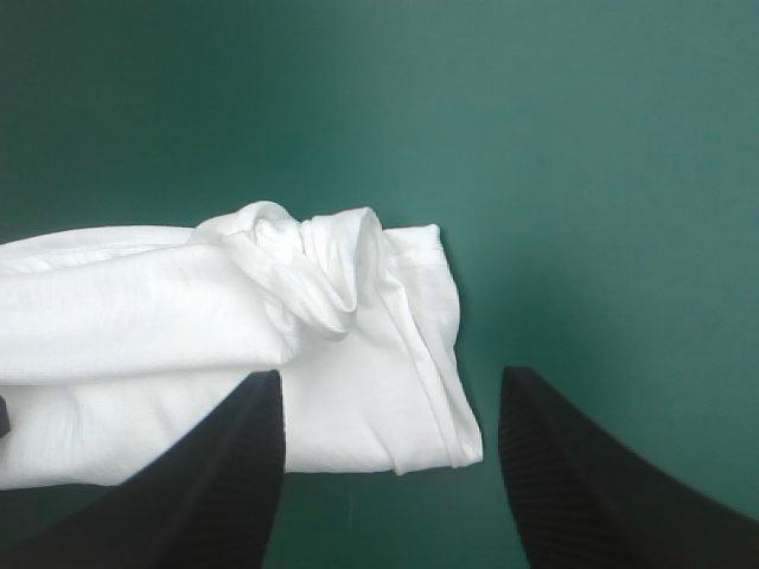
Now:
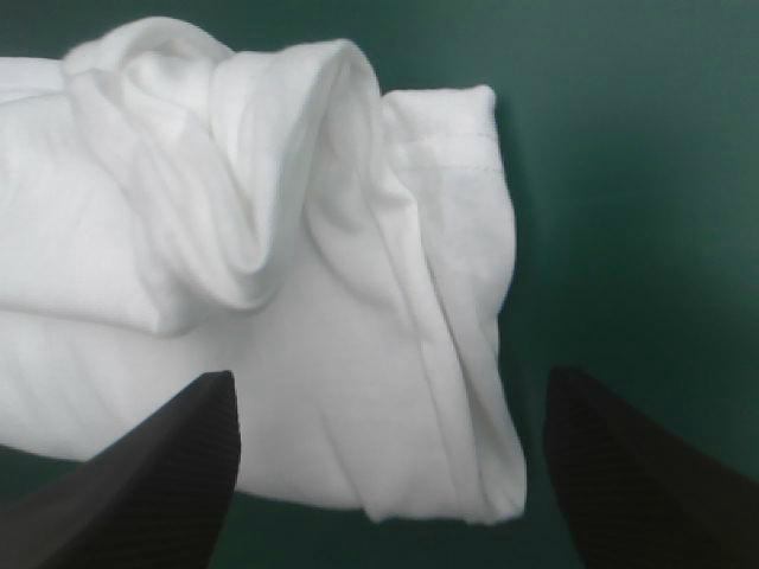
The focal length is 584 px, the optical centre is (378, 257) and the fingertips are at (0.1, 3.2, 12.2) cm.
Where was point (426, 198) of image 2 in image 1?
[409, 284]
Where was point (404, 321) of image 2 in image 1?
[404, 351]
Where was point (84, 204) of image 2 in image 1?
[212, 303]
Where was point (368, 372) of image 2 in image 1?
[386, 383]
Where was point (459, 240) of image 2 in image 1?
[429, 304]
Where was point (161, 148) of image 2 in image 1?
[285, 265]
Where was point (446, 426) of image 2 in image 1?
[435, 406]
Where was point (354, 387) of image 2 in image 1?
[379, 393]
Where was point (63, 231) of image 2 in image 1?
[201, 319]
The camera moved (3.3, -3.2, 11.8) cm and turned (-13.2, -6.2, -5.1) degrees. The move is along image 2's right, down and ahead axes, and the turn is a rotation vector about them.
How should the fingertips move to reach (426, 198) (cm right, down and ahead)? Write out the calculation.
In image 1: (409, 284)
Lens distortion: small
Without the rotation = (409, 284) rotated by (13.2, 6.2, 5.1) degrees = (478, 153)
Parallax in x = 478 - 426 = 52 px
Pixels from centre = 478 - 378 = 100 px
Depth = (focal length · move right - pixels from centre · move ahead) / parallax = (584 · 3.3 - 100 · 11.8) / 52 = (1927.2 - 1180) / 52 = 747.2 / 52 = 14.4 cm
Right of the camera = (x - centre x) · depth / focal length = (426 - 378) · 14.4 / 584 = 1.2 cm
Down from the camera = (y - centre y) · depth / focal length = (198 - 257) · 14.4 / 584 = -1.5 cm
Offset = (right, down, depth) - fingertips = (1.2, -1.5, 14.4) - (0.1, 3.2, 12.2) = (1.1, -4.7, 2.2) cm
Is that point where the fingertips would close? no
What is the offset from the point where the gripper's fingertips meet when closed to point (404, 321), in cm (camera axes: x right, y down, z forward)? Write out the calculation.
In image 1: (404, 351)
Lens distortion: small
Without the rotation = (404, 351) rotated by (13.2, 6.2, 5.1) degrees = (465, 221)
Parallax in y = 221 - 321 = -100 px
Pixels from centre = 221 - 257 = -36 px
Depth = (focal length · move down - pixels from centre · move ahead) / parallax = (584 · (-3.2) - (-36) · 11.8) / (-100) = (-1868.8 - (-424.8)) / (-100) = -1444 / (-100) = 14.4 cm
Right of the camera = (x - centre x) · depth / focal length = (404 - 378) · 14.4 / 584 = 0.6 cm
Down from the camera = (y - centre y) · depth / focal length = (321 - 257) · 14.4 / 584 = 1.6 cm
Offset = (right, down, depth) - fingertips = (0.6, 1.6, 14.4) - (0.1, 3.2, 12.2) = (0.5, -1.6, 2.2) cm
Is that point where the fingertips would close? no
